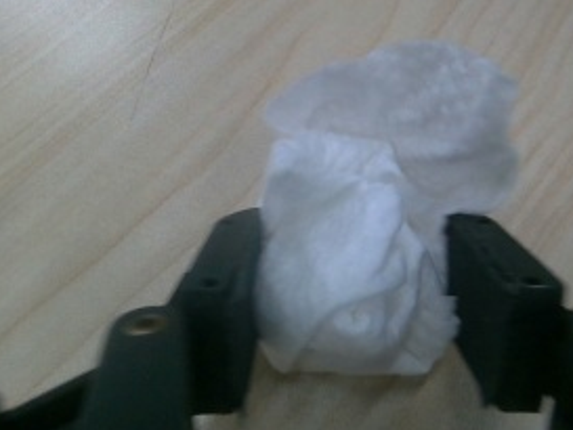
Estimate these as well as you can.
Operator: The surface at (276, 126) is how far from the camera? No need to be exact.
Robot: 12 cm
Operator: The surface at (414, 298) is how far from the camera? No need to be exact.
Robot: 8 cm
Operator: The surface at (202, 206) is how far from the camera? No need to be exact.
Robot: 12 cm
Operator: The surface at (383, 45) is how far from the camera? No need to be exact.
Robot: 14 cm
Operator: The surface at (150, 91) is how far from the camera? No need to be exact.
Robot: 14 cm
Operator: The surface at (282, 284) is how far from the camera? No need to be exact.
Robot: 8 cm
